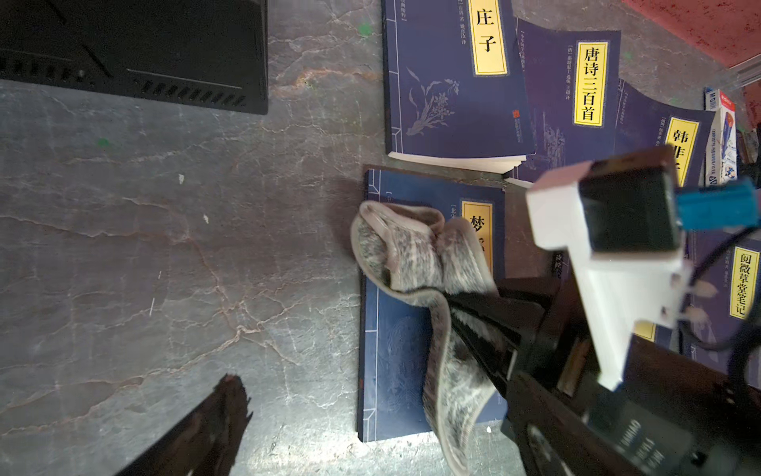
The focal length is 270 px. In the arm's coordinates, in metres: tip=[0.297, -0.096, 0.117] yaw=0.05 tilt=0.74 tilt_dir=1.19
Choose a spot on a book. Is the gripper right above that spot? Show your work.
Book: at (456, 100)
Where the gripper would land: (326, 338)
Offset right in the image ≈ 0.108 m
Offset up in the image ≈ 0.190 m
Image right, in the arm's axes = (cos(yaw), sin(yaw)) = (cos(0.05), sin(0.05)) = (0.999, 0.050)
Image up, in the arm's axes = (-sin(yaw), cos(yaw)) = (-0.050, 0.999)
Move = offset right * image right + offset up * image up = 0.108 * (0.999, 0.050) + 0.190 * (-0.050, 0.999) = (0.098, 0.195) m
Target = tip + move = (0.297, -0.096) + (0.098, 0.195) = (0.395, 0.099) m
Length of the move = sqrt(0.098^2 + 0.195^2) = 0.218 m
Lined up (within 0.02 m)? 0.218 >= 0.02, so no
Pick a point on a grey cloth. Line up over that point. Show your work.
Grey cloth: at (418, 255)
Where the gripper would land: (326, 338)
Offset right in the image ≈ 0.056 m
Offset up in the image ≈ 0.054 m
Image right, in the arm's axes = (cos(yaw), sin(yaw)) = (cos(0.05), sin(0.05)) = (0.999, 0.050)
Image up, in the arm's axes = (-sin(yaw), cos(yaw)) = (-0.050, 0.999)
Move = offset right * image right + offset up * image up = 0.056 * (0.999, 0.050) + 0.054 * (-0.050, 0.999) = (0.053, 0.057) m
Target = tip + move = (0.297, -0.096) + (0.053, 0.057) = (0.350, -0.039) m
Length of the move = sqrt(0.053^2 + 0.057^2) = 0.078 m
Lined up before the move (within 0.02 m)? 0.078 >= 0.02, so no
